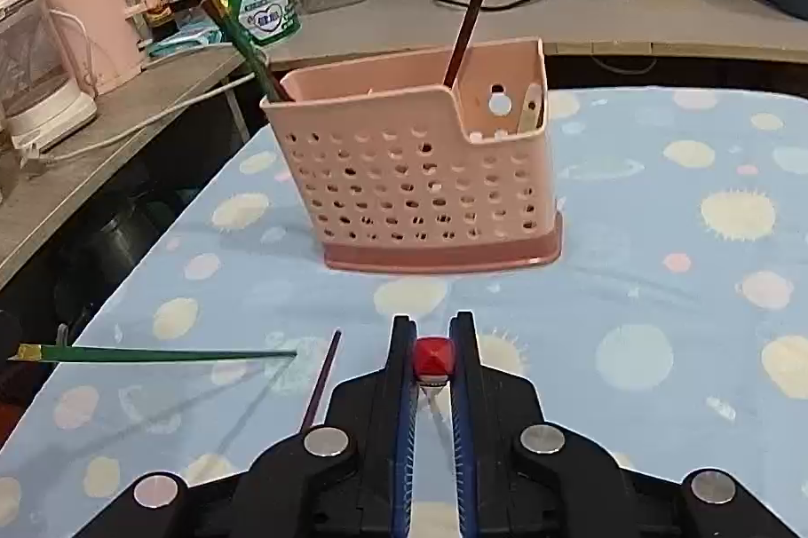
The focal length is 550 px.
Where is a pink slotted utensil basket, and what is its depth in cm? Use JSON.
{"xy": [403, 173], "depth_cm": 36.1}
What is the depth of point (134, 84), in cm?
75.9
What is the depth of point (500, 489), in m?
0.070
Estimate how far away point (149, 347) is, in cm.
39.2
